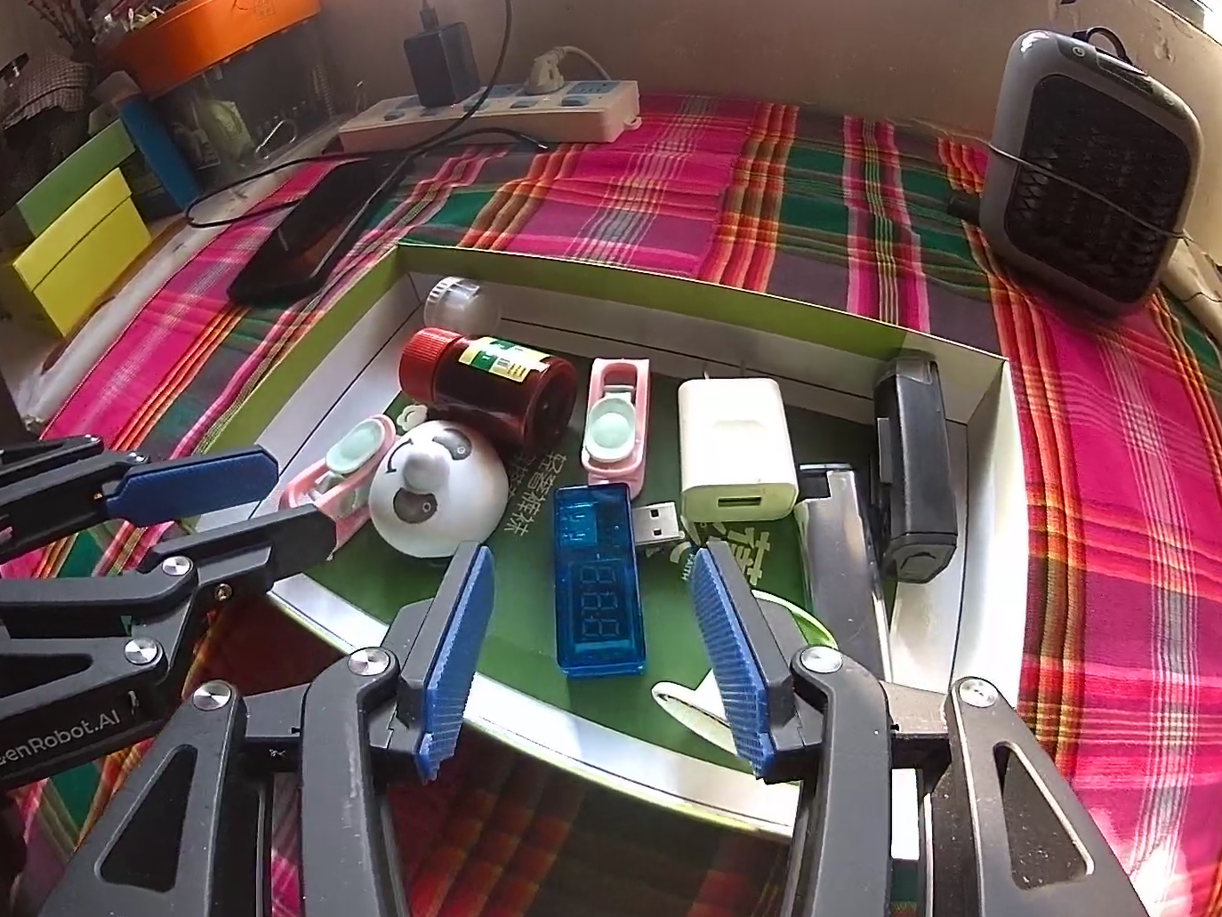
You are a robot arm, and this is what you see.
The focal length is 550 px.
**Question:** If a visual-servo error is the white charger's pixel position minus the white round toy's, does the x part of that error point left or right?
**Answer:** Right

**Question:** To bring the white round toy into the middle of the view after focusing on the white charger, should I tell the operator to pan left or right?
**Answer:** Left

